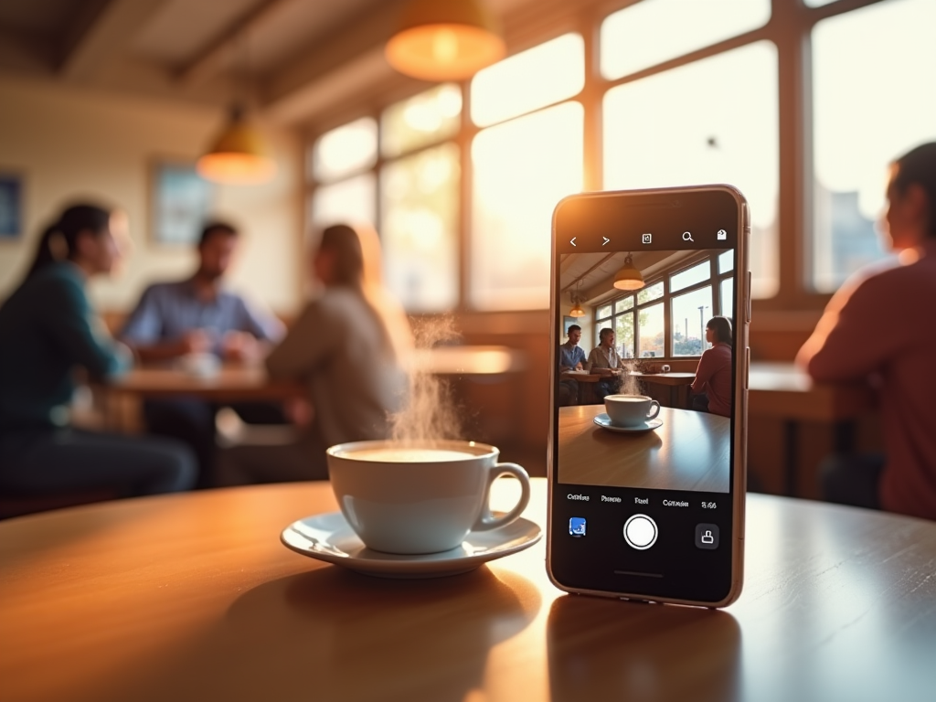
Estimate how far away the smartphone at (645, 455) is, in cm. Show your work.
Edges: (655, 187), (647, 602)
Actual span across the line of sight ~ 28.6 cm
Span in pixels = sqrt((655 - 647)**2 + (602 - 187)**2) = 415 px
Focal length ~ 780 px
Depth = focal length * actual span / span in pixels = 780 * 28.6 / 415 = 53.8 cm
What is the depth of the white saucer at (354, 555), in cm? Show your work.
Edges: (280, 535), (536, 543)
Actual span across the line of sight ~ 19.7 cm
Span in pixels = sqrt((536 - 280)**2 + (543 - 535)**2) = 256 px
Depth = focal length * actual span / span in pixels = 780 * 19.7 / 256 = 60.0 cm
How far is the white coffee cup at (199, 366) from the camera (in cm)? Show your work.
Edges: (179, 357), (218, 373)
Actual span across the line of sight ~ 14.6 cm
Span in pixels = sqrt((218 - 179)**2 + (373 - 357)**2) = 42 px
Depth = focal length * actual span / span in pixels = 780 * 14.6 / 42 = 271.1 cm
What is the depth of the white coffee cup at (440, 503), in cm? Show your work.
Edges: (334, 494), (529, 494)
Actual span across the line of sight ~ 14.6 cm
Span in pixels = 529 - 334 = 195 px
Depth = focal length * actual span / span in pixels = 780 * 14.6 / 195 = 58.4 cm
